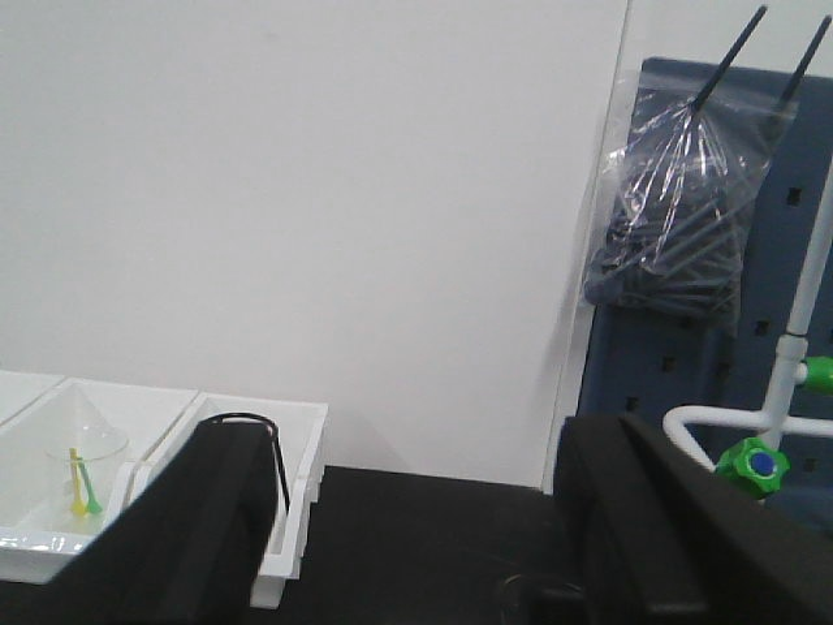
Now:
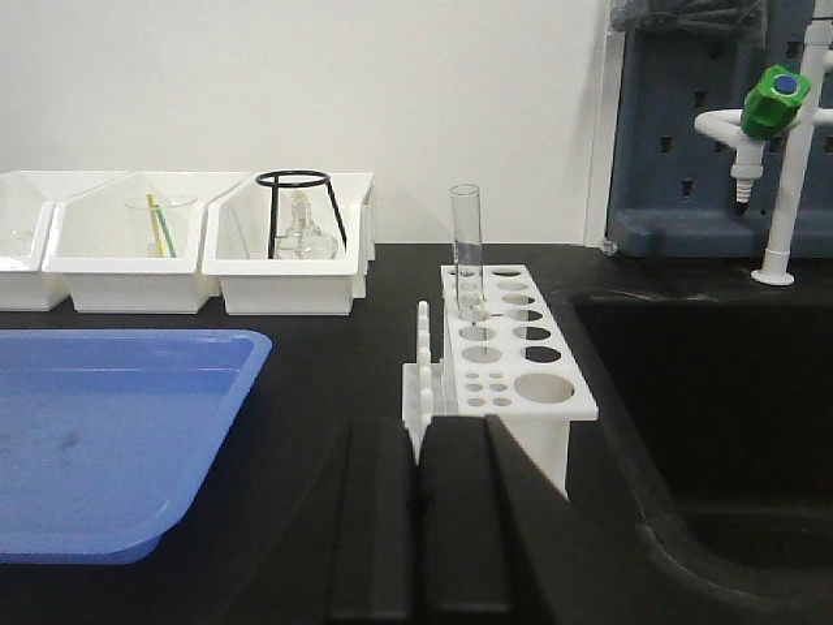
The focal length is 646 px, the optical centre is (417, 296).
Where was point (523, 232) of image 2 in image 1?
[481, 468]
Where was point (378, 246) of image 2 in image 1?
[325, 472]
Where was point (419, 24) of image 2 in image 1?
[391, 259]
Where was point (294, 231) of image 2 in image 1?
hidden
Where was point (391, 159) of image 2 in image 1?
[349, 383]
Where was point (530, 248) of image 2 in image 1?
[484, 489]
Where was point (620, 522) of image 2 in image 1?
out of view
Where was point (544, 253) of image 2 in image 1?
[499, 500]
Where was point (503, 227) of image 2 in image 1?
[460, 461]
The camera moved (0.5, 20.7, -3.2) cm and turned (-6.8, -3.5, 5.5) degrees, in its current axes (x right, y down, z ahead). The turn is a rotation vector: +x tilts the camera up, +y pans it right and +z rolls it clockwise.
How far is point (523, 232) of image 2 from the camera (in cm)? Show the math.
In image 1: (481, 468)
Lens distortion: small
With the camera's turn undone = (481, 468) rotated by (6.8, 3.5, -5.5) degrees = (532, 381)
Parallax in y = 381 - 232 = 149 px
Pixels from centre = 381 - 296 = 85 px
Depth = (focal length * move down - pixels from centre * move ahead) / parallax = (646 * 20.7 - 85 * (-3.2)) / 149 = (13372.2 - (-272)) / 149 = 13644.2 / 149 = 91.6 cm
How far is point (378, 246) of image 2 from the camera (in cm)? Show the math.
In image 1: (325, 472)
Lens distortion: small
With the camera's turn undone = (325, 472) rotated by (6.8, 3.5, -5.5) degrees = (380, 397)
Parallax in y = 397 - 246 = 151 px
Pixels from centre = 397 - 296 = 101 px
Depth = (focal length * move down - pixels from centre * move ahead) / parallax = (646 * 20.7 - 101 * (-3.2)) / 151 = (13372.2 - (-323.2)) / 151 = 13695.4 / 151 = 90.7 cm
